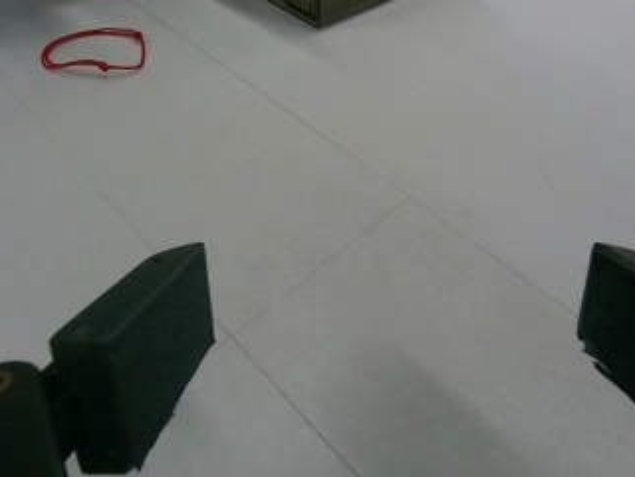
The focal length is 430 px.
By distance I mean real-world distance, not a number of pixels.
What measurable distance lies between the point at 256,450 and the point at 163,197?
0.347 feet

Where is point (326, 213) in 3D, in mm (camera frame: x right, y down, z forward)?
(4, -10, 178)

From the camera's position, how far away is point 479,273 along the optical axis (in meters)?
0.161

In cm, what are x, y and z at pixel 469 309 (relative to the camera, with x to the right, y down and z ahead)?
(5.5, 2.5, 15.2)

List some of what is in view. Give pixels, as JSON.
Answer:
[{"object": "box", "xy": [326, 6]}, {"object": "red band", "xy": [94, 50]}]

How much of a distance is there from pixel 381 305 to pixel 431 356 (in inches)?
0.97

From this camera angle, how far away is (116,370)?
65mm

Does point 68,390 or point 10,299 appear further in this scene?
point 10,299

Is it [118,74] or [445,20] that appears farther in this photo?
[445,20]

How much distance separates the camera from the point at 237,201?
0.593ft

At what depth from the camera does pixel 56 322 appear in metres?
0.149

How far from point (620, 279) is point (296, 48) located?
22.3cm

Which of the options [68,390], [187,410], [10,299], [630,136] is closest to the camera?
[68,390]

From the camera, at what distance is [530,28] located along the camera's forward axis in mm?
276

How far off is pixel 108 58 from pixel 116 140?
0.226 ft

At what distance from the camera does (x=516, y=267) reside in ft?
0.534

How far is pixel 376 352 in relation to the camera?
14.2 cm

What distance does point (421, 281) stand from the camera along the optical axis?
159 millimetres
